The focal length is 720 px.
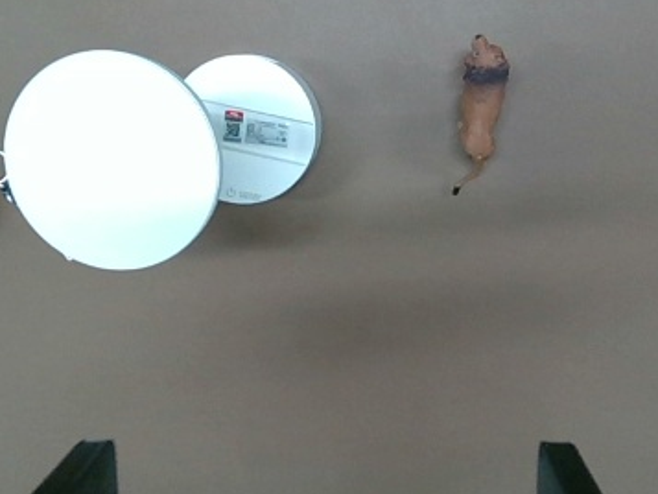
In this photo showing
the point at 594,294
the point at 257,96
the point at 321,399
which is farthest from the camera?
the point at 321,399

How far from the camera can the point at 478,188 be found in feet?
1.911

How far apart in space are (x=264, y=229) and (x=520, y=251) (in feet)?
0.710

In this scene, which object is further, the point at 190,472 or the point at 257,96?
the point at 190,472

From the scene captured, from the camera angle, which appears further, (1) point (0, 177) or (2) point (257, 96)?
(1) point (0, 177)

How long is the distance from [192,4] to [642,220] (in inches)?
16.04

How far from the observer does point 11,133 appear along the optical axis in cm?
38.2

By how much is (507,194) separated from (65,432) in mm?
452

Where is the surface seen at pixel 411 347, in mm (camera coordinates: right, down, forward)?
(73, 86, 624)

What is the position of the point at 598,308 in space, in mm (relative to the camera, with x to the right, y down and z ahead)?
(228, 52, 597)

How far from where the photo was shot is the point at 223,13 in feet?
1.865

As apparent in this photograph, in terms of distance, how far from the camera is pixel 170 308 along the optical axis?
639 mm

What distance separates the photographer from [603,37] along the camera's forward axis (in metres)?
0.541

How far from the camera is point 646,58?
54.1 centimetres

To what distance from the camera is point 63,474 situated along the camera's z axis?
14.0 cm

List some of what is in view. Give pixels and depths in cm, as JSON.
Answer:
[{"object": "white round-based stand", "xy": [257, 128], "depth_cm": 56.3}]

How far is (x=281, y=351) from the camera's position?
0.638 m

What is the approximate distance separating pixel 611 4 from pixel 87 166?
0.407 meters
